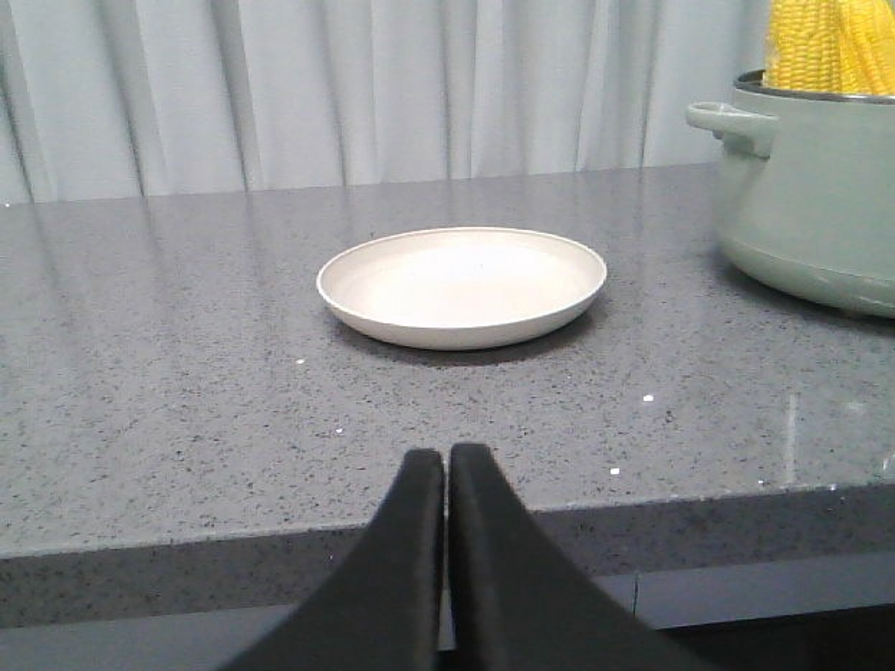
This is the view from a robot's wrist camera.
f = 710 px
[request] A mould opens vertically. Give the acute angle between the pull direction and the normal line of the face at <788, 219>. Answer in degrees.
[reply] 87 degrees
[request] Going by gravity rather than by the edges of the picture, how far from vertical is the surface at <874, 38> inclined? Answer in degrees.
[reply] 32 degrees
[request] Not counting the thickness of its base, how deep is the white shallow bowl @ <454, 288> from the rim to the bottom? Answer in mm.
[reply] 23 millimetres
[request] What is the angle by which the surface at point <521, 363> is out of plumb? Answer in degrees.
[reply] 90 degrees
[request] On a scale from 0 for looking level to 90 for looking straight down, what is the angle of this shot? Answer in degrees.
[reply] 25 degrees
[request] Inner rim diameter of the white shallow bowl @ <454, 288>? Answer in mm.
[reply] 189 millimetres
